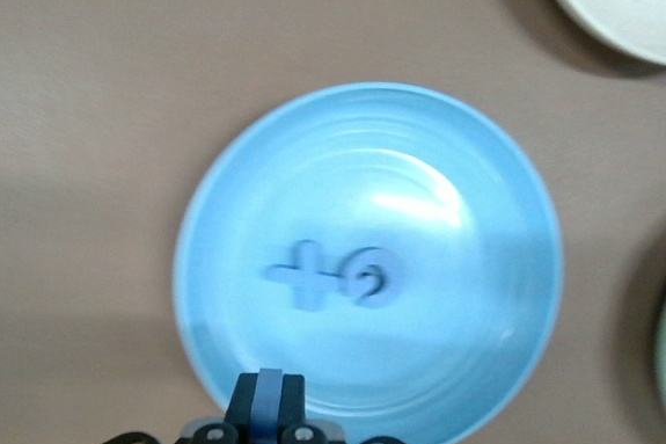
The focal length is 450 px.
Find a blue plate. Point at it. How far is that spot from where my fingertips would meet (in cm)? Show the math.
Where the fingertips would meet: at (270, 413), depth ≈ 16.4 cm
Blue plate: at (368, 247), depth ≈ 24.5 cm
Ahead = object depth - fingertip depth = 24.5 - 16.4 = 8.1 cm
Right of the fingertips ≈ 4.8 cm
Down from the fingertips ≈ -6.0 cm
Straight-line distance = √(ahead² + right² + down²) = √(8.1² + 4.8² + (-6.0)²) = 11.2 cm
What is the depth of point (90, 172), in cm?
23.4
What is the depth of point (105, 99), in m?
0.230
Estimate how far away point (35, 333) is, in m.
0.242
